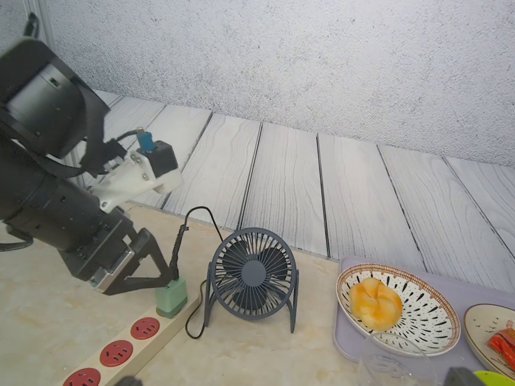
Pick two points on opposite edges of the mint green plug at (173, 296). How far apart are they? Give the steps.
Physical span ≈ 4.1 cm
Edges: (156, 298), (187, 296)
Span in the image = √((187 − 156)² + (298 − 296)²) = 31 px
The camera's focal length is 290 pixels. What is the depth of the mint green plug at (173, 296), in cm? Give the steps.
Distance from the camera = focal length × physical span ÷ span in the image = 290 × 4.1 ÷ 31 = 38.4 cm
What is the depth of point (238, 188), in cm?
68.5
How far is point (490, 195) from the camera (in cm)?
60.9
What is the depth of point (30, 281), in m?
0.467
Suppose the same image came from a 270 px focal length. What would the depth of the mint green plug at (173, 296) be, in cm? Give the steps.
Distance from the camera = focal length × physical span ÷ span in the image = 270 × 4.1 ÷ 31 = 35.7 cm
